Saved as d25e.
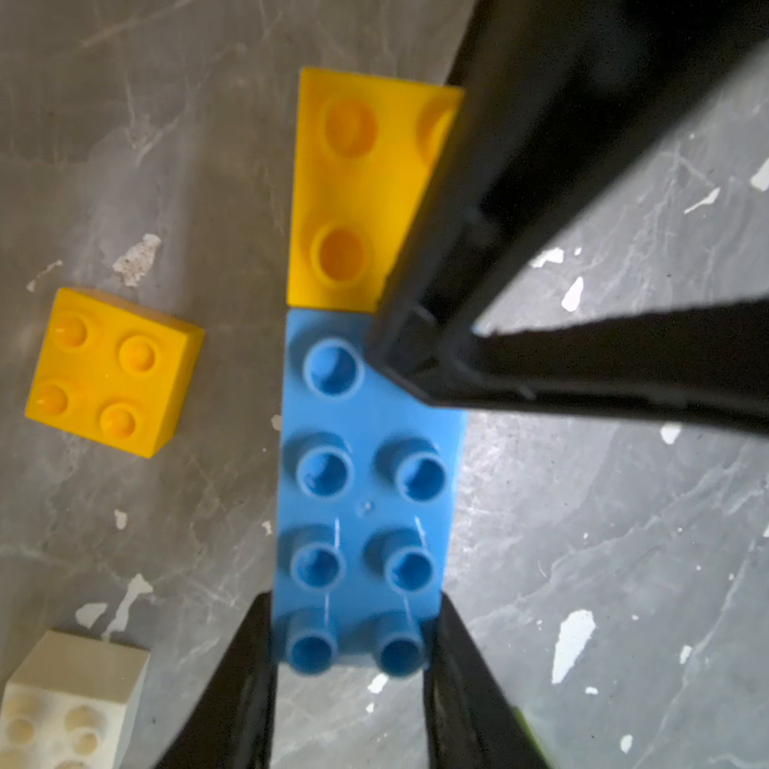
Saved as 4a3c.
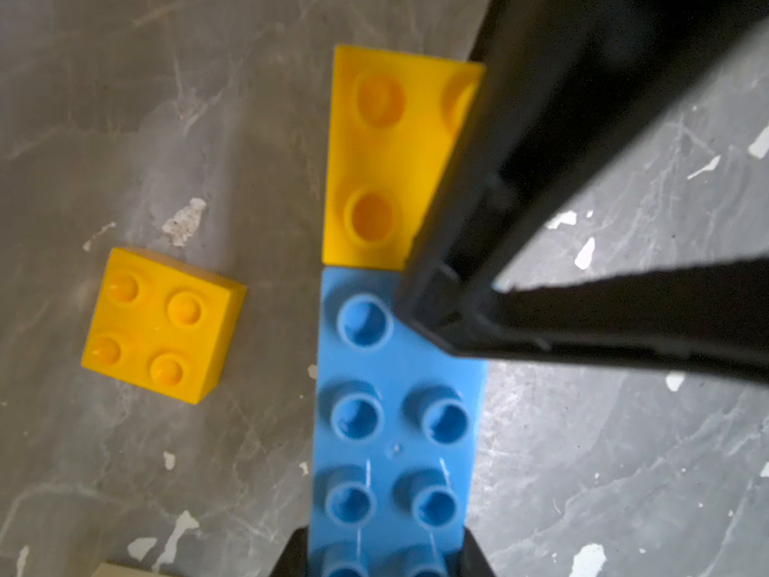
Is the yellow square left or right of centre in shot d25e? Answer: left
